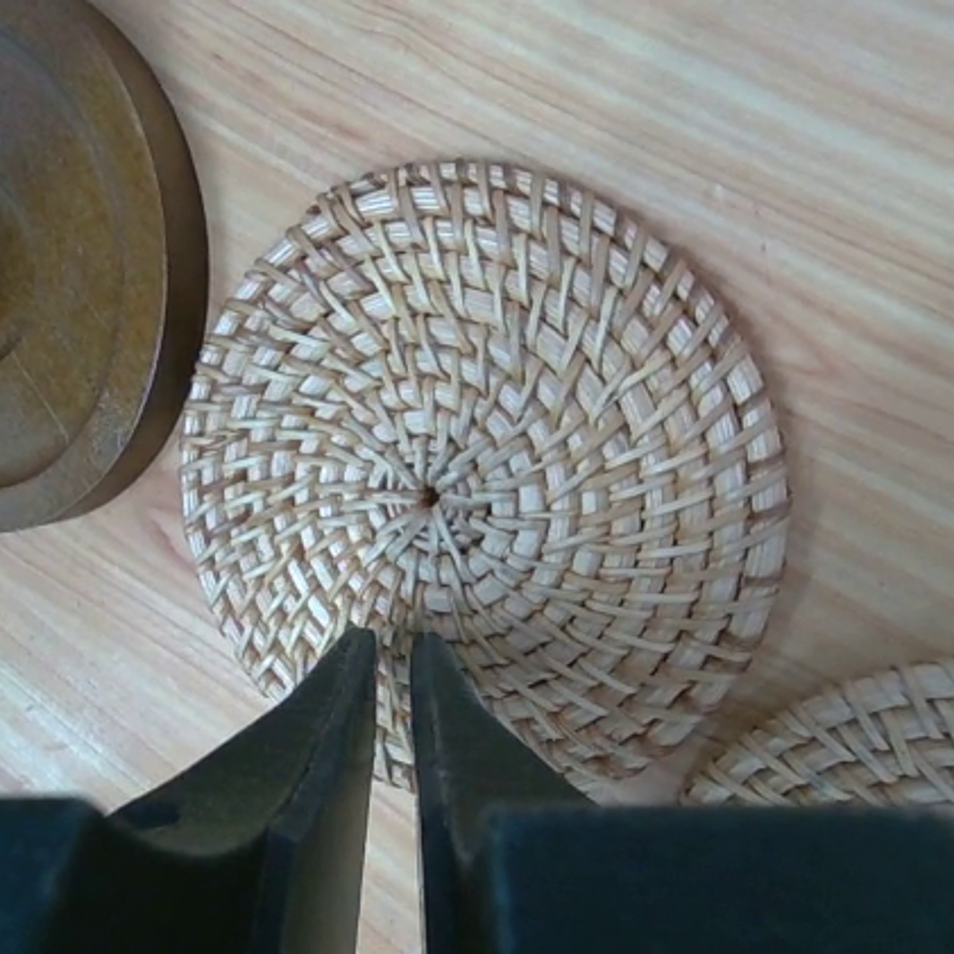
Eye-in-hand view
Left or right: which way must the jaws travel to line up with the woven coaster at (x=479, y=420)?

right

